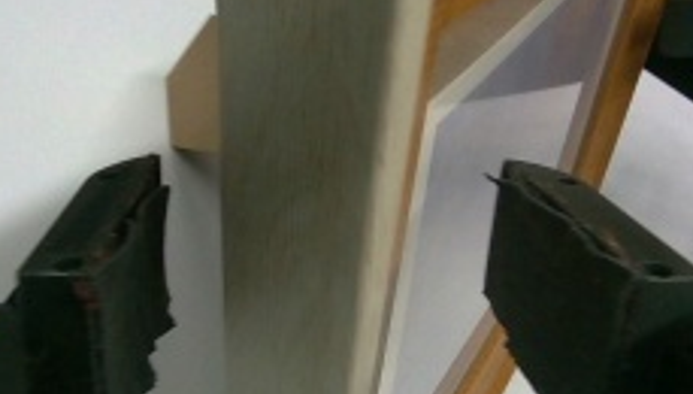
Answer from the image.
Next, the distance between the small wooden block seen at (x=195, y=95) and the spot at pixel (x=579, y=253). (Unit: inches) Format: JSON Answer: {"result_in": 8.5}
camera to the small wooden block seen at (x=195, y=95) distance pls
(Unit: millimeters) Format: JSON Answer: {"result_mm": 273}
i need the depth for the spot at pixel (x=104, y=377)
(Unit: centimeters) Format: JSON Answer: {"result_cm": 7.1}
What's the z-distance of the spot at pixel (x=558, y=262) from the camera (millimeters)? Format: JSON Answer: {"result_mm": 88}
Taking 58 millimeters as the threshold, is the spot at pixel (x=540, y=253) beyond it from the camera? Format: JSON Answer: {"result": true}
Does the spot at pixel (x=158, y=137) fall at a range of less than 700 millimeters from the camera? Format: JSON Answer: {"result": true}
